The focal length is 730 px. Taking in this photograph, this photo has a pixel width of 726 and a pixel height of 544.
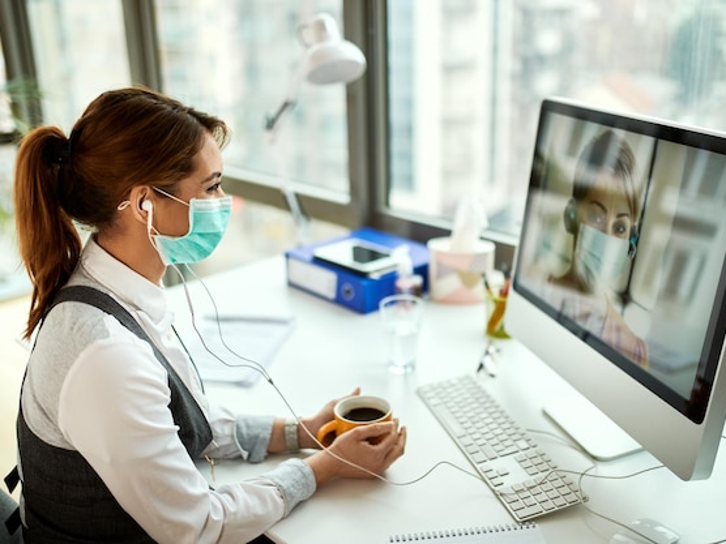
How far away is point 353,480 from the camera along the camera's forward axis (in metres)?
1.12

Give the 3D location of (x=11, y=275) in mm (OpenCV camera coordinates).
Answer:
(-1531, 17, 3222)

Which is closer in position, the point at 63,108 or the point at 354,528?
the point at 354,528

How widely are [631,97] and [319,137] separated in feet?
3.95

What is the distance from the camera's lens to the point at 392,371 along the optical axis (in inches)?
58.0

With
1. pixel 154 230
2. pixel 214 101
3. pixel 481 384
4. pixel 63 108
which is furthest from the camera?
pixel 63 108

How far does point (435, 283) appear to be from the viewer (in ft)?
5.96

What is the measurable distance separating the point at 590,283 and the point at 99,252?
772 mm

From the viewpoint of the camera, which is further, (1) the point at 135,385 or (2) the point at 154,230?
(2) the point at 154,230

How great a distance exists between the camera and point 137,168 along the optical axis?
1.10m

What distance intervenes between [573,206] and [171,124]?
0.67m

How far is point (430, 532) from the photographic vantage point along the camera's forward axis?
3.23ft

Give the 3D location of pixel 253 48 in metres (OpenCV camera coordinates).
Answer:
(-0.41, -0.83, 2.74)

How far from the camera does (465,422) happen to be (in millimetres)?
1253

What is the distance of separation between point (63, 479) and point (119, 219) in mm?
391

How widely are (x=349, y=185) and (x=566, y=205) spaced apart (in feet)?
3.54

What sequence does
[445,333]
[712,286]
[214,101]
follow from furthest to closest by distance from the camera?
[214,101], [445,333], [712,286]

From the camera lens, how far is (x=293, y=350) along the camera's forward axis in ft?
5.16

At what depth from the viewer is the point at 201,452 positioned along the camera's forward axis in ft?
3.92

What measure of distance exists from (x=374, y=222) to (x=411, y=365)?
86 centimetres

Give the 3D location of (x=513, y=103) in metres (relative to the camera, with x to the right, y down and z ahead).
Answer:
(0.42, -0.46, 2.01)

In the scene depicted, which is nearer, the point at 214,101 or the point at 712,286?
the point at 712,286

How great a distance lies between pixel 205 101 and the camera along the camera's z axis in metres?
2.99
